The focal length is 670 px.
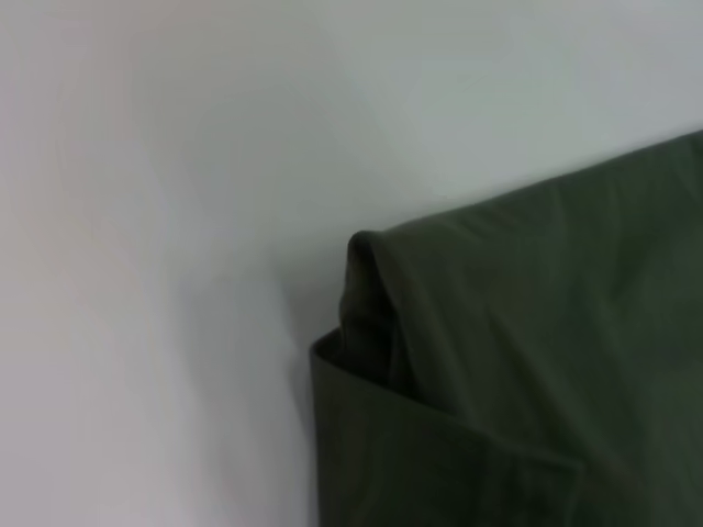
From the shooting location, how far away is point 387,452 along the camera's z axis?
0.194 m

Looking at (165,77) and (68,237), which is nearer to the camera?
(68,237)

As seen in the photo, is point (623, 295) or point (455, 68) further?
point (455, 68)

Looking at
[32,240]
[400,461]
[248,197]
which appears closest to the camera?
[400,461]

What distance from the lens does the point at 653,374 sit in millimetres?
261

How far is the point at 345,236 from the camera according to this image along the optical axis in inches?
10.38

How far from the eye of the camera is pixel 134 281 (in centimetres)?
22.3

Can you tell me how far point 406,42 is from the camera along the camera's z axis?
335mm

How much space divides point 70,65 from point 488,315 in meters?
0.181

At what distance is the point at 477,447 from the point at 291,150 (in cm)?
14.6

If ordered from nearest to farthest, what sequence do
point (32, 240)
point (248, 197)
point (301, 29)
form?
point (32, 240)
point (248, 197)
point (301, 29)

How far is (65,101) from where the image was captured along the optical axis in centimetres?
24.7

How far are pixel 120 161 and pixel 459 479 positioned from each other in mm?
159

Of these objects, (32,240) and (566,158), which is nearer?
(32,240)

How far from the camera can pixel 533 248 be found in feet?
0.879

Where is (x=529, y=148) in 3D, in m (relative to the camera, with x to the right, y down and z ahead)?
(0.091, -0.059, 0.329)

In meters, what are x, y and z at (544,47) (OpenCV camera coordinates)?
(0.111, -0.123, 0.375)

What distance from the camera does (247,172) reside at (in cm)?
26.1

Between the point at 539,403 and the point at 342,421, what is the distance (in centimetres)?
6.7

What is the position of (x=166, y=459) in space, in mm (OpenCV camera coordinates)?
(-53, 57, 200)

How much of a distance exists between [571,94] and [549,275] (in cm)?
14.2

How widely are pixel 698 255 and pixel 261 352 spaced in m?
0.229

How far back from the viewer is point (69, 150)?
9.37 inches
